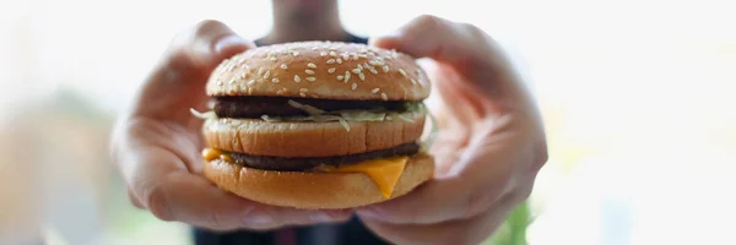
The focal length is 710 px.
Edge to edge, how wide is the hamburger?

99 millimeters.

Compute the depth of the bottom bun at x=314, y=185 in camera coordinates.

317 millimeters.

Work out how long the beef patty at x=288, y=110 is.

89 millimeters.

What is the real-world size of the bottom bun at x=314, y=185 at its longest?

100 millimeters.

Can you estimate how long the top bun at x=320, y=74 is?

96 millimeters.

